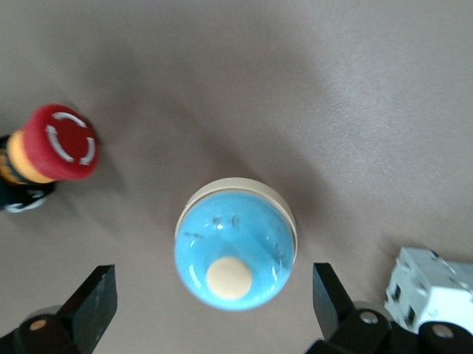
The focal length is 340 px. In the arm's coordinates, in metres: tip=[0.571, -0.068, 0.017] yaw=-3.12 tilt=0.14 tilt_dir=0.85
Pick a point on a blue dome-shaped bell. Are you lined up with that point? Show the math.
Blue dome-shaped bell: pixel (234, 241)
Going straight down, the gripper lands at: (214, 269)
Offset right in the picture ≈ 0.012 m
Offset up in the picture ≈ 0.023 m
Picture right, in the arm's axes = (cos(yaw), sin(yaw)) = (cos(-3.12), sin(-3.12)) = (-1.000, -0.022)
Picture up, in the arm's axes = (-sin(yaw), cos(yaw)) = (0.022, -1.000)
Move = offset right · picture right + offset up · picture up = 0.012 · (-1.000, -0.022) + 0.023 · (0.022, -1.000) = (-0.011, -0.023) m
Goal = tip + move = (0.571, -0.068) + (-0.011, -0.023) = (0.560, -0.091) m
Length of the move = √((-0.011)² + (-0.023)²) = 0.025 m
Lined up (within 0.02 m)? 0.025 ≥ 0.02, so no
